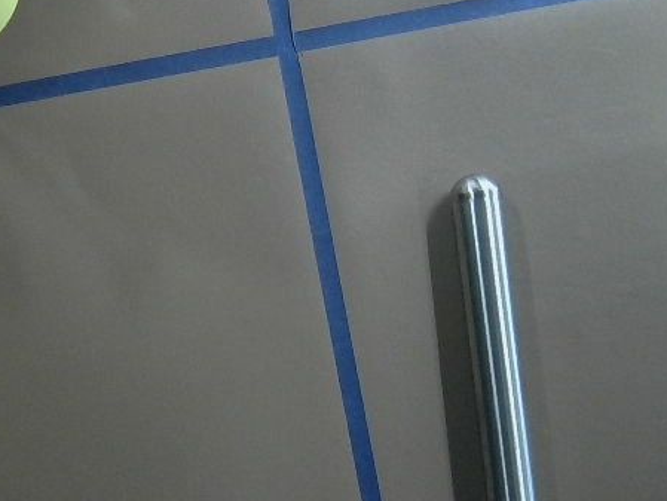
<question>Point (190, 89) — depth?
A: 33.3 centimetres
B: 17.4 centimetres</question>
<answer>A</answer>
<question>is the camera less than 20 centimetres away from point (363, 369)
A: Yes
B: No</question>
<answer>B</answer>
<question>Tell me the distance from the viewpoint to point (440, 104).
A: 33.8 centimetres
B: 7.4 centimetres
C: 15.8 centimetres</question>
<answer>A</answer>
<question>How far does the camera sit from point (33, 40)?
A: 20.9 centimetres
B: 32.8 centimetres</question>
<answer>B</answer>
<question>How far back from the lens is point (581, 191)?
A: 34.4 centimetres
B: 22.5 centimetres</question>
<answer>A</answer>
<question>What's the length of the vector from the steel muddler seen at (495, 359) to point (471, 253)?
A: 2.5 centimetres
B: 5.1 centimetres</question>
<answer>B</answer>
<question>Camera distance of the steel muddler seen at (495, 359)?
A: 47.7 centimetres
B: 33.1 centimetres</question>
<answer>B</answer>
